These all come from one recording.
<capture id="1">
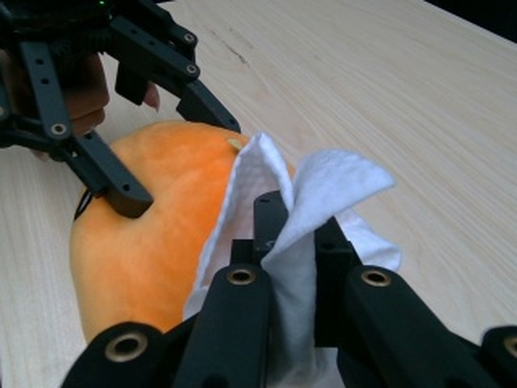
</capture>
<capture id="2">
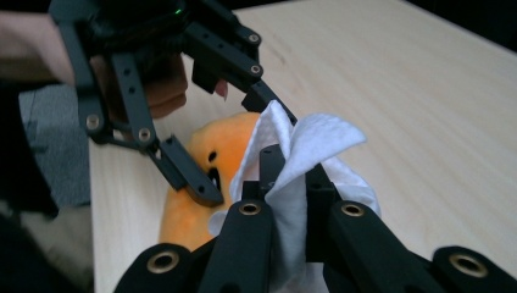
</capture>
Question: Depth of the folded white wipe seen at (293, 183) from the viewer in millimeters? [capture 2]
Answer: 73 mm

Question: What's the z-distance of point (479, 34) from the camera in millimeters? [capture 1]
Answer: 466 mm

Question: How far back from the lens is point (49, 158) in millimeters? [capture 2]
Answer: 1116 mm

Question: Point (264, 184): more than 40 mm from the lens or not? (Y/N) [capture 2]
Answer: Y

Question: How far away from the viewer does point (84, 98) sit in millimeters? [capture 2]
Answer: 119 mm

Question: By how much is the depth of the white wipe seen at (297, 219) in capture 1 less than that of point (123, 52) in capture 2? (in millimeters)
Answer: 55 mm

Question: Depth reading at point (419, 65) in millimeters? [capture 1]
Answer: 403 mm

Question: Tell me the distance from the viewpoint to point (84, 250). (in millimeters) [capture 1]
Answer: 126 mm

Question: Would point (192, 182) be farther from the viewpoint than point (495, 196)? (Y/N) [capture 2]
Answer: N

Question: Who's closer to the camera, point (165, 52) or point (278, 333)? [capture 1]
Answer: point (278, 333)

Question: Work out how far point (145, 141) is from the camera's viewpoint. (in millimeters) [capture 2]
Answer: 120 mm

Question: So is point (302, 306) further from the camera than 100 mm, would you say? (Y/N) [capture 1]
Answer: N

